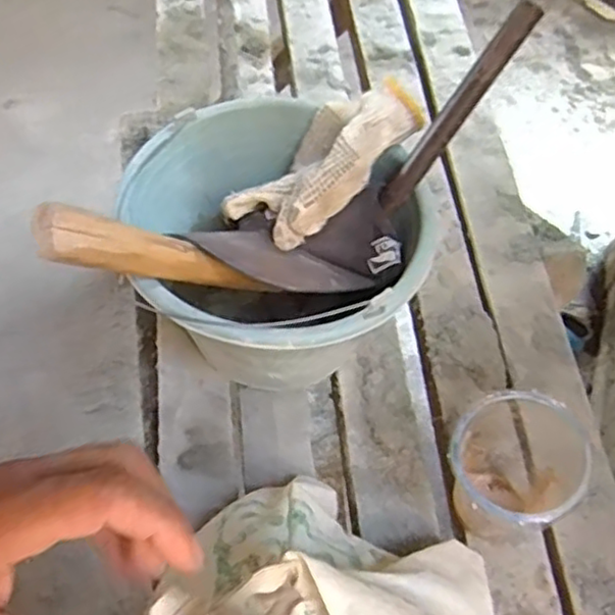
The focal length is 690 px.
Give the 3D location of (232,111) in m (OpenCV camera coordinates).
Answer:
(-0.065, -0.168, 0.603)

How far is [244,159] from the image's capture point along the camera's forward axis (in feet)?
2.069

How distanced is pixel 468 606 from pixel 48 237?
36.7 centimetres

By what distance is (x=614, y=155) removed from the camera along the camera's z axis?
204.3 centimetres

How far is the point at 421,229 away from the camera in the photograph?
53.2 centimetres

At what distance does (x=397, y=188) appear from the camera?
54.8cm

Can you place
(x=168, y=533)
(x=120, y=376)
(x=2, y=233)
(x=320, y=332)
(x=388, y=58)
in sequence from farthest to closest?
(x=2, y=233), (x=120, y=376), (x=388, y=58), (x=320, y=332), (x=168, y=533)

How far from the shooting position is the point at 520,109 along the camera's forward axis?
6.822ft

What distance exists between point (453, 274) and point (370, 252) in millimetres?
203

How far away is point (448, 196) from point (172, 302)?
41.0 centimetres

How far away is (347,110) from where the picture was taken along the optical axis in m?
0.593

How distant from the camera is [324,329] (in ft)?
1.579

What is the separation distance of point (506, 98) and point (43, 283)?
4.699 ft

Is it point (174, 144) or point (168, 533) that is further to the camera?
point (174, 144)

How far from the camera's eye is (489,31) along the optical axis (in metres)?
2.412

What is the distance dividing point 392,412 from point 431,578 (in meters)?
0.183

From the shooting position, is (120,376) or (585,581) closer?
(585,581)

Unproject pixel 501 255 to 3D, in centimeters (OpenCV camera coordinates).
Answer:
(20.3, -5.4, 72.5)

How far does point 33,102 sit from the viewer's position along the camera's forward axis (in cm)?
194.8

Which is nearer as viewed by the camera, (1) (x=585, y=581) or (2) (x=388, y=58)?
(1) (x=585, y=581)

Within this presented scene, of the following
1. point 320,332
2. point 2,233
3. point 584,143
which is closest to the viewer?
point 320,332

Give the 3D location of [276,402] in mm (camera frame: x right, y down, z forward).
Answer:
(-28, 88, 628)

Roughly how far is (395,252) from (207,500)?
260 mm
